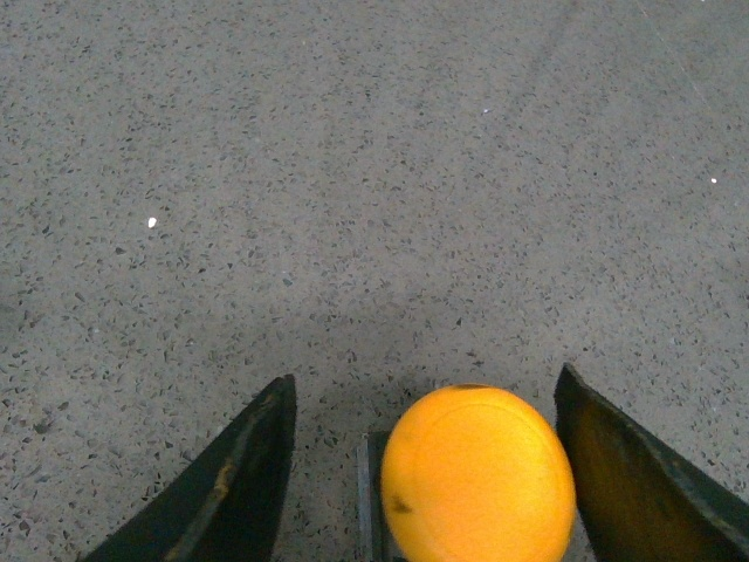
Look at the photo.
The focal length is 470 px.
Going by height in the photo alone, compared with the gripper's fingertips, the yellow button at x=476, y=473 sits lower.
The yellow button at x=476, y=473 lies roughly 0.025 m from the fingertips.
